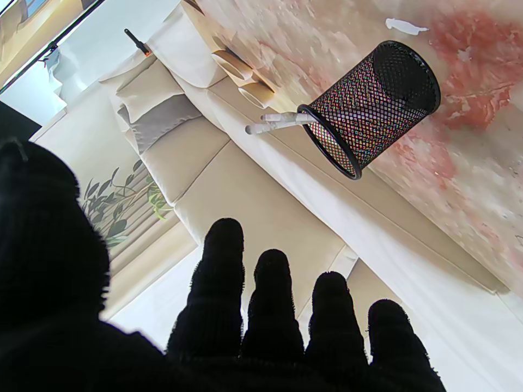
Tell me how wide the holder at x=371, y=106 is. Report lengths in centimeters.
8 cm.
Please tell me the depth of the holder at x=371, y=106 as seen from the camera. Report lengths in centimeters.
27 cm.
